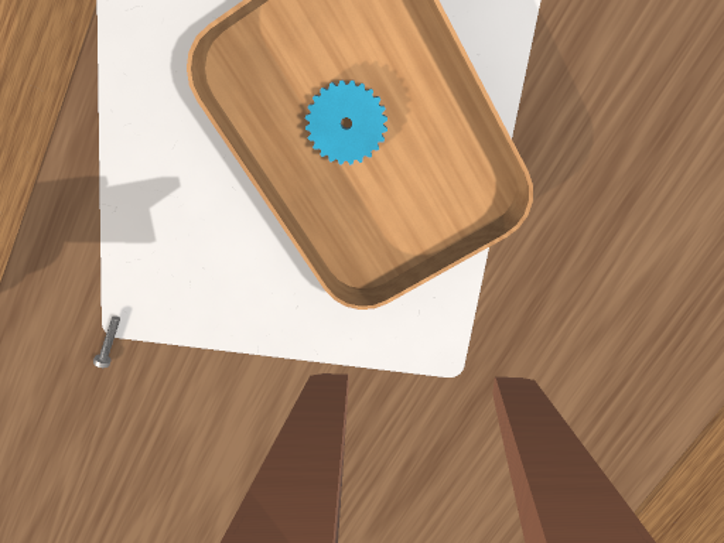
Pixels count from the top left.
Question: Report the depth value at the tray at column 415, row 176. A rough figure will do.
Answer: about 389 millimeters

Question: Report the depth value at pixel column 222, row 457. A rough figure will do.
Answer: about 466 millimeters

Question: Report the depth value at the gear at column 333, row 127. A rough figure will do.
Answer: about 367 millimeters

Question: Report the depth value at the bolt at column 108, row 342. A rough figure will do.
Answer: about 425 millimeters

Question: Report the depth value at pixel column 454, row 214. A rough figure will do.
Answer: about 397 millimeters

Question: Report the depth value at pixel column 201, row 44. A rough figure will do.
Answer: about 342 millimeters

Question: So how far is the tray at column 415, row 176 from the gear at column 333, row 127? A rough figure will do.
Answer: about 62 millimeters

